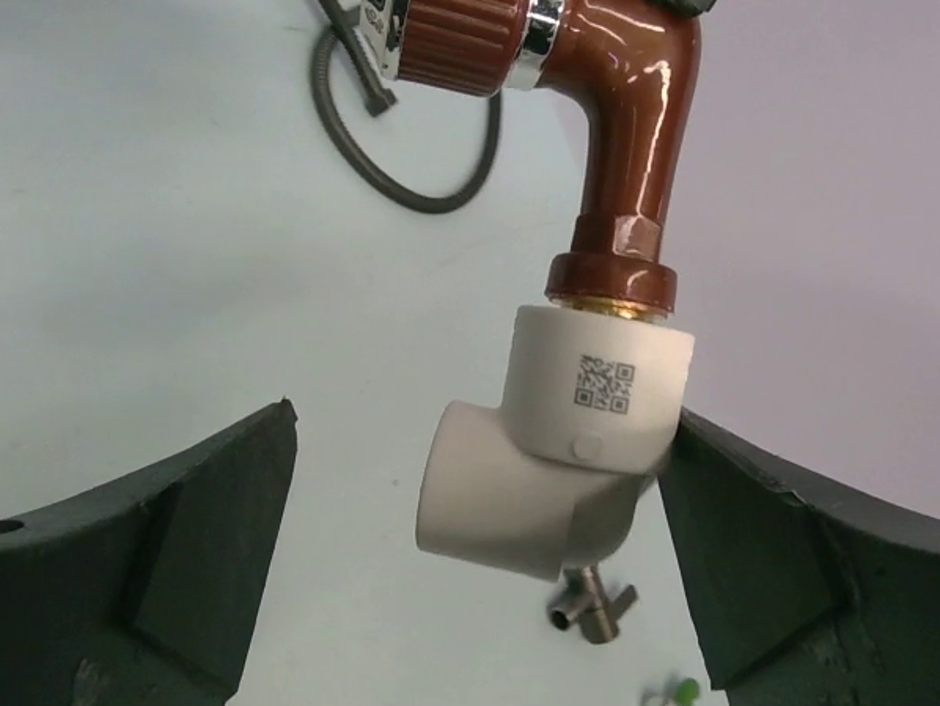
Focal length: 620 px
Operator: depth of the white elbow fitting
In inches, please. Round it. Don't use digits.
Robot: Five inches
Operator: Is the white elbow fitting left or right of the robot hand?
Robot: Right
